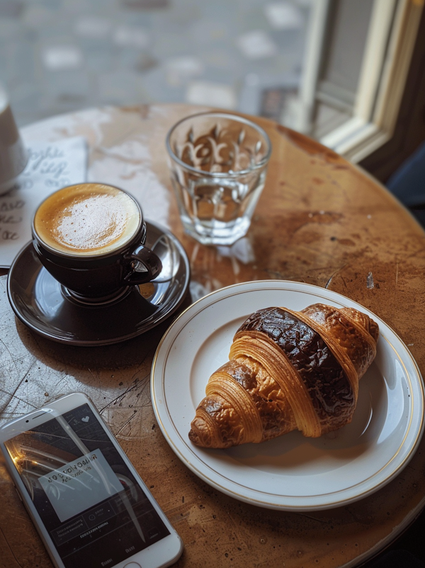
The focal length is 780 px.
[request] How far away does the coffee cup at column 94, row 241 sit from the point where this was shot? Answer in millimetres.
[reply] 536
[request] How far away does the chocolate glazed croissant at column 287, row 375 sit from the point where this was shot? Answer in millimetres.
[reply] 492
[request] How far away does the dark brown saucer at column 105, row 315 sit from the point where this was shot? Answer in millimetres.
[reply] 559
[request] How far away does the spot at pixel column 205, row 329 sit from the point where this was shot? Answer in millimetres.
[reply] 549
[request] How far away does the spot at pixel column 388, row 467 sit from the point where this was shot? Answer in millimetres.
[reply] 479
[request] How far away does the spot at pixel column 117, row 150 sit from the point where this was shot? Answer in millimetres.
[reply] 720
